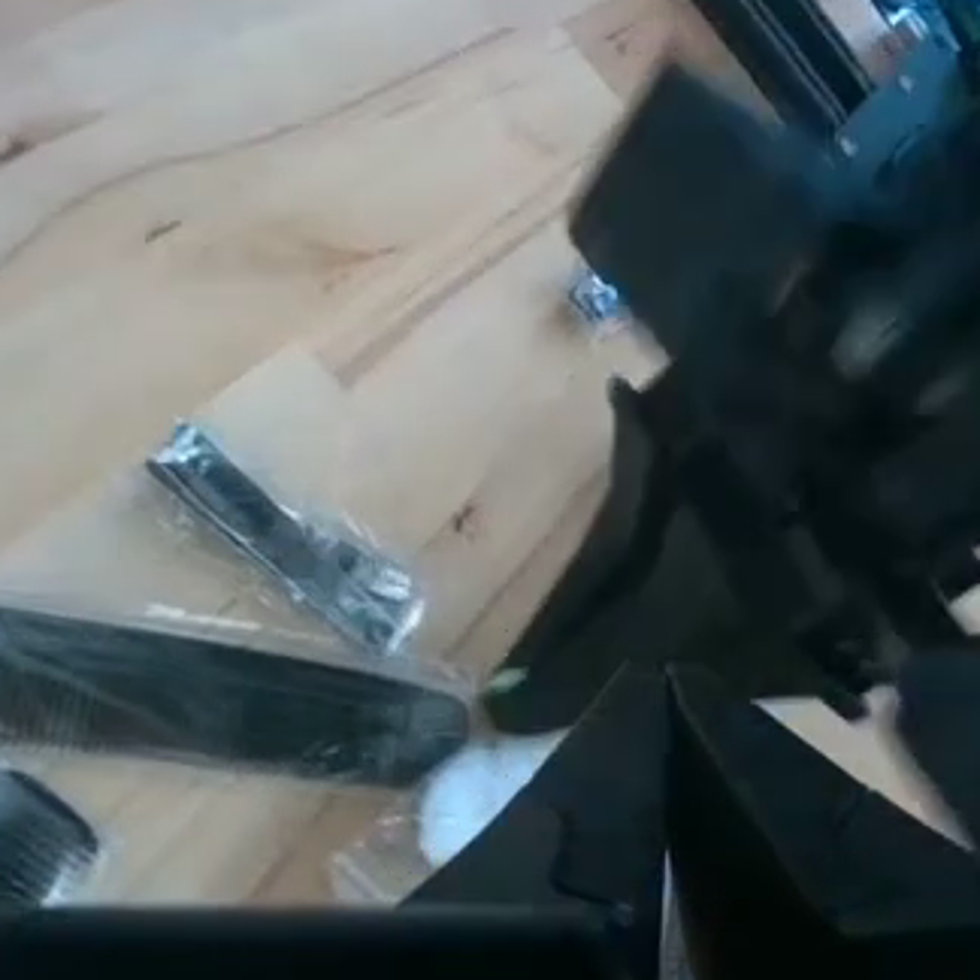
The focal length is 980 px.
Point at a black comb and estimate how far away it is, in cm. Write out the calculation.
Position in the image: (74, 685)
Edge pixels: (200, 759), (214, 642)
Apparent size = √((214 - 200)² + (759 - 642)²) = 118 px
Physical size ≈ 2.8 cm
Distance from the camera = focal length · physical size / apparent size = 980 · 2.8 / 118 = 23.3 cm
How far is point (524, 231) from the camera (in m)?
0.362
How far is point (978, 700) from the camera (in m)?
0.134
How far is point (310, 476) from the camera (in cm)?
27.7
